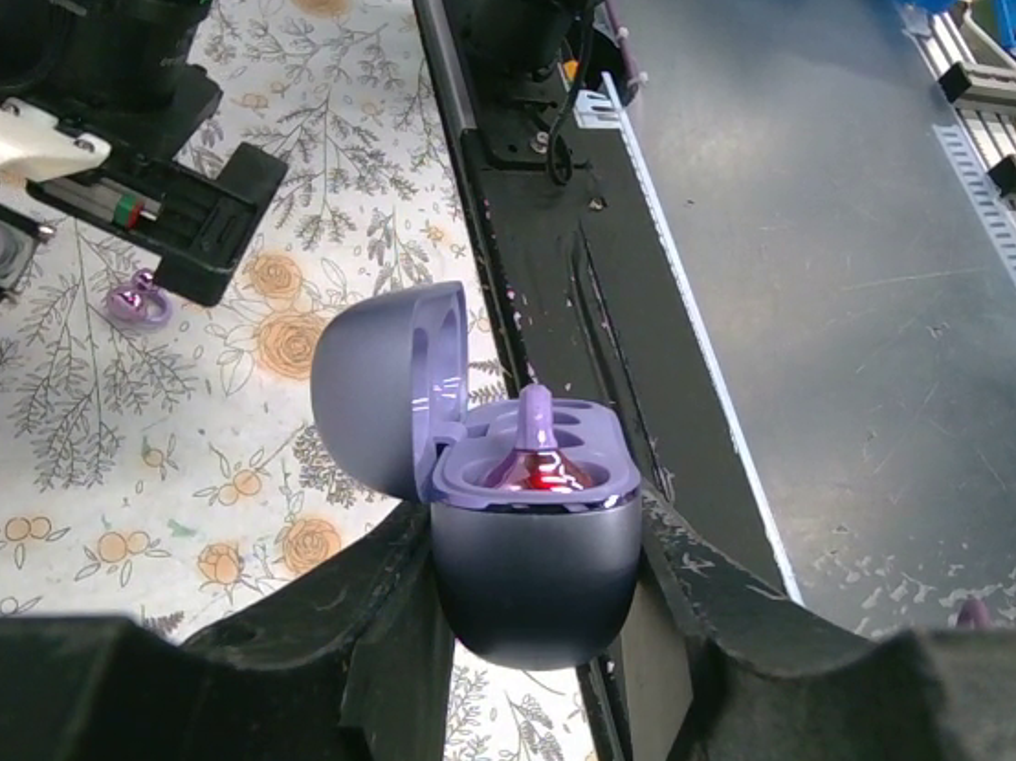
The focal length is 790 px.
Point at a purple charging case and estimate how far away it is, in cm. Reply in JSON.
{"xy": [538, 551], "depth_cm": 9.1}
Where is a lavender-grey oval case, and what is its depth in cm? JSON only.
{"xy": [387, 380], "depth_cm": 9.5}
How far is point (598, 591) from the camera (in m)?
0.096
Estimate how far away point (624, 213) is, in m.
0.524
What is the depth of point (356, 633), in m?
0.074
